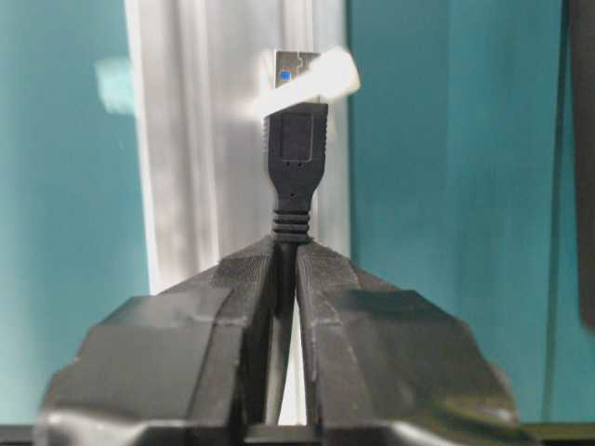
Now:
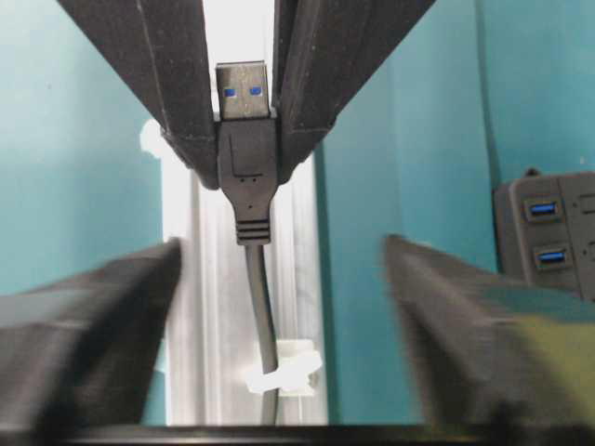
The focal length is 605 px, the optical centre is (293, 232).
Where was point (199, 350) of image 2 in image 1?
[179, 84]
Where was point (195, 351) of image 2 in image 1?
[174, 85]
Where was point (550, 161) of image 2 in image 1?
out of view
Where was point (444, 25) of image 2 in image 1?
out of view
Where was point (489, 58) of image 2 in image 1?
out of view
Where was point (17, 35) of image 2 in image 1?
out of view
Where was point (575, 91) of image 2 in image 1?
out of view
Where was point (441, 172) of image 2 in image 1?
out of view
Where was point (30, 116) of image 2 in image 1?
out of view
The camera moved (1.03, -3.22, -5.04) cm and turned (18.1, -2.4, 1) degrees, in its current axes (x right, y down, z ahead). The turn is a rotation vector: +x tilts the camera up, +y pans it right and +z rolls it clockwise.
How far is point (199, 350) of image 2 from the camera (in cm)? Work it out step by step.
Match in image 1: (179, 84)
Lens distortion: small
With the camera's turn undone = (179, 84) rotated by (-18.1, 2.4, -1) degrees = (207, 280)
Shift in y = 280 - 350 = -70 px
Pixels from centre = 280 - 232 = 48 px
Depth = (focal length * move down - pixels from centre * move ahead) / shift = (605 * (-3.22) - 48 * (-5.04)) / (-70) = (-1948.1 - (-241.92)) / (-70) = -1706.18 / (-70) = 24.4 cm
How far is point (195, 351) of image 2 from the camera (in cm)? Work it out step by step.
Match in image 1: (174, 85)
Lens distortion: small
With the camera's turn undone = (174, 85) rotated by (-18.1, 2.4, -1) degrees = (202, 281)
Shift in y = 281 - 351 = -70 px
Pixels from centre = 281 - 232 = 49 px
Depth = (focal length * move down - pixels from centre * move ahead) / shift = (605 * (-3.22) - 49 * (-5.04)) / (-70) = (-1948.1 - (-246.96)) / (-70) = -1701.14 / (-70) = 24.3 cm
